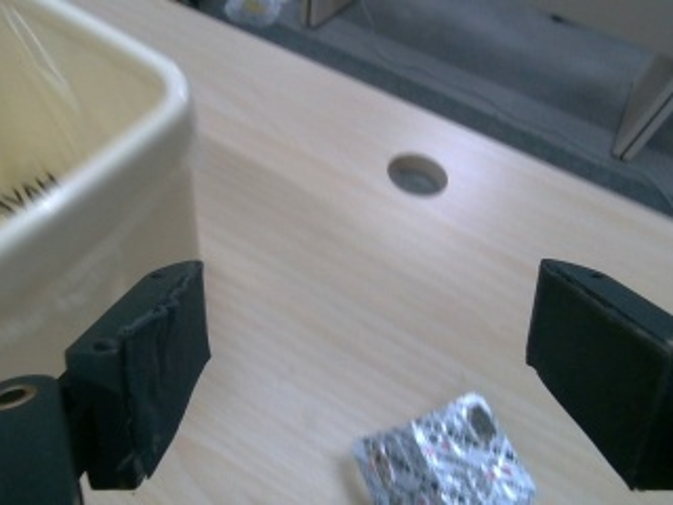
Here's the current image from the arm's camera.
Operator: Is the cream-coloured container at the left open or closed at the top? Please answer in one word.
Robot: Open
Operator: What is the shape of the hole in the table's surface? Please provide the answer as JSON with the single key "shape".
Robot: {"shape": "round"}
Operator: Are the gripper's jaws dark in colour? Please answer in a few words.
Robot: Yes, they are dark.
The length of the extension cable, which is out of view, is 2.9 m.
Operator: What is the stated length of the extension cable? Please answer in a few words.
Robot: 2.9 m
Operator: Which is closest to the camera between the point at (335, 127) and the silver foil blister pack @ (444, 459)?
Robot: the silver foil blister pack @ (444, 459)
